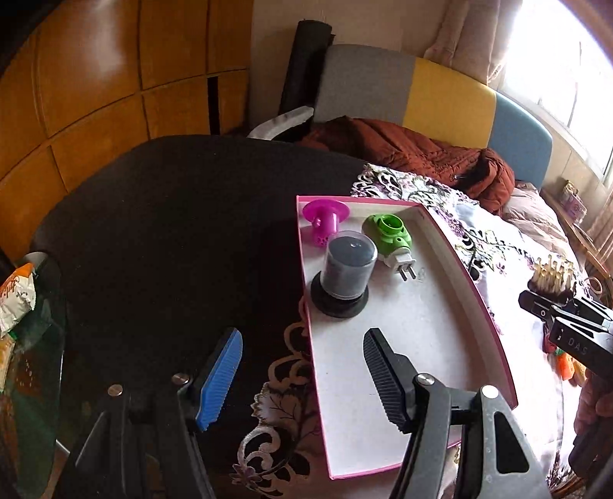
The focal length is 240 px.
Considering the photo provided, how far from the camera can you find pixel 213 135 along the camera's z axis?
1.847ft

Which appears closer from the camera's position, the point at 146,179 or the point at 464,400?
the point at 464,400

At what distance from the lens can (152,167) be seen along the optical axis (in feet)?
1.404

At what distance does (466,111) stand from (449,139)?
0.158 metres

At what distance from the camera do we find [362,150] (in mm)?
678

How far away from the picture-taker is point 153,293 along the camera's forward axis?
0.707 feet

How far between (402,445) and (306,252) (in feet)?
0.717

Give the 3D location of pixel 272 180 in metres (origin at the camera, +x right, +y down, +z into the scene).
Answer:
(-0.056, -0.118, 0.390)

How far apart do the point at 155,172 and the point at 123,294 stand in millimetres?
313

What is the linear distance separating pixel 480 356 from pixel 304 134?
1034 mm

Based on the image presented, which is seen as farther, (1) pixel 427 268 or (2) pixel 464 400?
(1) pixel 427 268

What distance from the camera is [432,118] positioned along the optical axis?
75.7 cm

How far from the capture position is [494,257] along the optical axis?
30.0 cm

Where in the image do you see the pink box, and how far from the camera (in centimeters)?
(423, 327), 21.0 centimeters

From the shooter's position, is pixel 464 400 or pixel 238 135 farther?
pixel 238 135

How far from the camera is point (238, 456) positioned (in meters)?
0.121

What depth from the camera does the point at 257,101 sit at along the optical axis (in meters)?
1.223

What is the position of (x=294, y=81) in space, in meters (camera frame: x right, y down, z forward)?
(-0.053, -0.799, 0.917)
